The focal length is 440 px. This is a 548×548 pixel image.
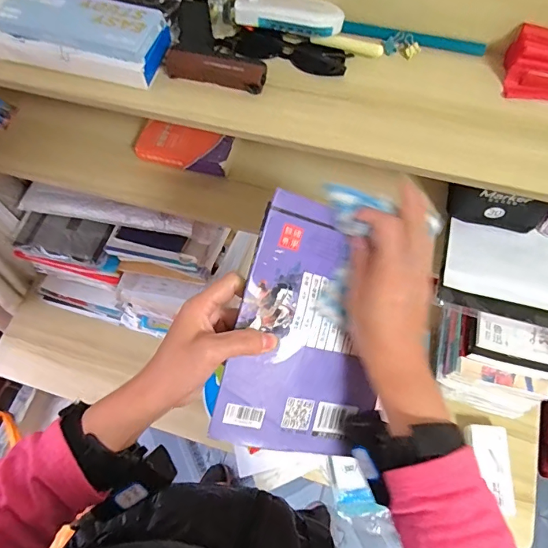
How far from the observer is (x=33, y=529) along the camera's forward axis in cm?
32.9

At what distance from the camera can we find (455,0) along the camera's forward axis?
47.9 centimetres

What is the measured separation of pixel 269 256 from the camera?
35.2 centimetres

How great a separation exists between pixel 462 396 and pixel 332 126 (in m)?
0.70

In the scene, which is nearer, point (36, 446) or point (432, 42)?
point (36, 446)

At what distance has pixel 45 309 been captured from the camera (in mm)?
1045

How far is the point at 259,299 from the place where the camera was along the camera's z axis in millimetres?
355

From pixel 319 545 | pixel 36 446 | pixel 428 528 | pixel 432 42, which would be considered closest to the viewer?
pixel 428 528

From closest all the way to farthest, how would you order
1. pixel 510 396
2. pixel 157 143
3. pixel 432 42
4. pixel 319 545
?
pixel 319 545 < pixel 432 42 < pixel 157 143 < pixel 510 396

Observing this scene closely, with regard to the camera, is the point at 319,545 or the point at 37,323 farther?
the point at 37,323

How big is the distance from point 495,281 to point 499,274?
0.01m

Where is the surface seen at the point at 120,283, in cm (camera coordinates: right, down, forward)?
(-31.5, 2.0, 89.8)

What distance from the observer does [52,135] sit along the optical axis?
75.8 centimetres

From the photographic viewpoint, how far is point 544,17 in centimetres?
47.3

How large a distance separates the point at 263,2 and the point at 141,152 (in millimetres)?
303

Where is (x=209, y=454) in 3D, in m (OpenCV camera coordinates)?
(-0.199, 0.556, 1.350)

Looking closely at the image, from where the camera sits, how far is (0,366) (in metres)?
1.03

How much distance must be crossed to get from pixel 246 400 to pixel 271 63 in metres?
0.37

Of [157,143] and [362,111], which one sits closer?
[362,111]

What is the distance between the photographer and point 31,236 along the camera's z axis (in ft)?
2.96

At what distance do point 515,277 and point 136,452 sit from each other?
1.682 feet

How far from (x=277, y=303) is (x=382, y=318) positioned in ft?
0.28

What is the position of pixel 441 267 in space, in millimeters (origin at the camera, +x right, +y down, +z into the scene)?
(235, -9, 612)
